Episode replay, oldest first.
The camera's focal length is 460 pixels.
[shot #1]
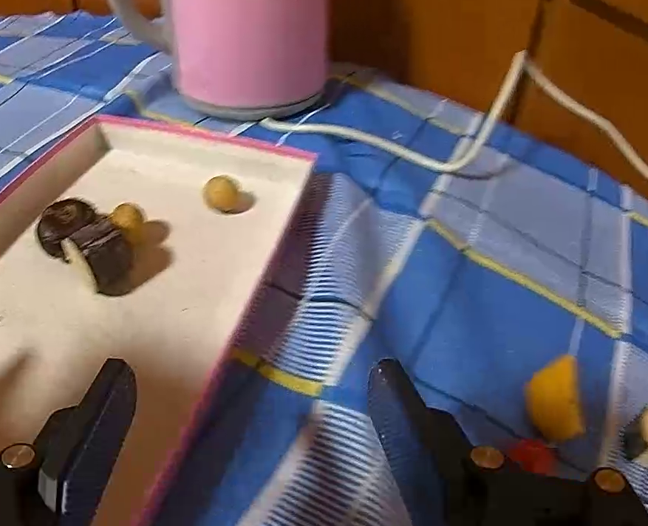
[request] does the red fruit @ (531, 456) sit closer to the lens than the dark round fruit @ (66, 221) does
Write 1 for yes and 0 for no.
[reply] 1
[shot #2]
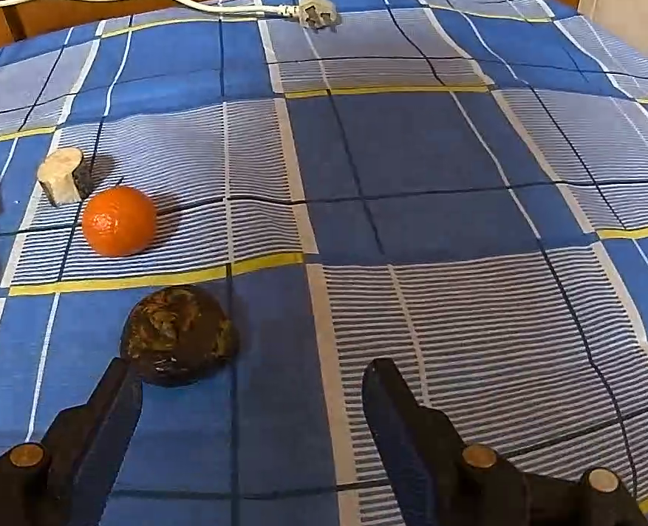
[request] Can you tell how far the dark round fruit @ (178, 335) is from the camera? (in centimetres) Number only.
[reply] 17
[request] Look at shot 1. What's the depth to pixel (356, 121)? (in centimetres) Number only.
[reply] 39
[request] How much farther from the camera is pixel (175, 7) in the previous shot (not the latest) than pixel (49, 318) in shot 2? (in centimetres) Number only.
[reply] 12
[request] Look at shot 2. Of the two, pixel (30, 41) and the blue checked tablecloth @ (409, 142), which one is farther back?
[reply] pixel (30, 41)
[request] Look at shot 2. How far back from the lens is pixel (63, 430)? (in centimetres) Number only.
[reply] 8
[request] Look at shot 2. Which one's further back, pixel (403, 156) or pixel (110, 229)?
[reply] pixel (403, 156)
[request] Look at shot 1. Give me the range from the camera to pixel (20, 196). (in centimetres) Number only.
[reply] 25
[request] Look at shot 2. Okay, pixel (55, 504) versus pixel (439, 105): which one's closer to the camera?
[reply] pixel (55, 504)
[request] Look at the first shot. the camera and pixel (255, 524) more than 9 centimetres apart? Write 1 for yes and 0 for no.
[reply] 1
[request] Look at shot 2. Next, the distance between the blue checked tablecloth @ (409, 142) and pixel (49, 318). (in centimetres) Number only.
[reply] 24
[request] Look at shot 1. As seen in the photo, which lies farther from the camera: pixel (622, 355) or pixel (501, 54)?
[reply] pixel (501, 54)
